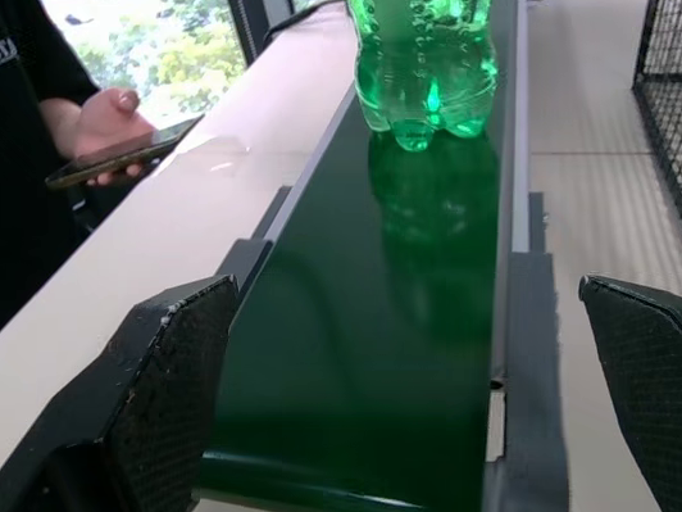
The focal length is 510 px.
the phone @ (116,163) depth from viewpoint (inches): 20
camera range to the surface at (290,501) (inches): 5
camera range to the surface at (182,136) (inches): 19
the surface at (432,22) vs the surface at (4,62) farther: surface at (4,62)
depth to the surface at (226,118) (inches): 20
depth at the surface at (641,434) (inches): 3
distance from camera to the surface at (204,362) (inches): 3
